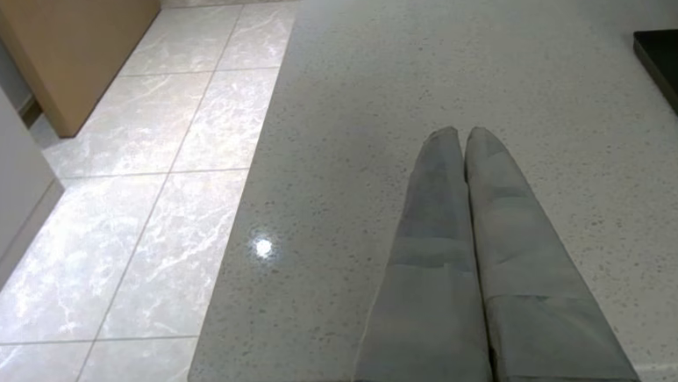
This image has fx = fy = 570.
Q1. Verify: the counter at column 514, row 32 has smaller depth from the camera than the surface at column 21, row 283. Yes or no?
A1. Yes.

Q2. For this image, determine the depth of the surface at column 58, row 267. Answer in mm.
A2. 1680

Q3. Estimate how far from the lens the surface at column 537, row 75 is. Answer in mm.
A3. 552

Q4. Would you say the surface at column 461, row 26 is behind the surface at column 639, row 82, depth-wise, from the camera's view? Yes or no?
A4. Yes.

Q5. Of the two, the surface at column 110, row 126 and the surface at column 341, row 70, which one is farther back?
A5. surface at column 110, row 126

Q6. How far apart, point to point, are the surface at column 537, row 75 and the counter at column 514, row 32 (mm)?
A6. 91

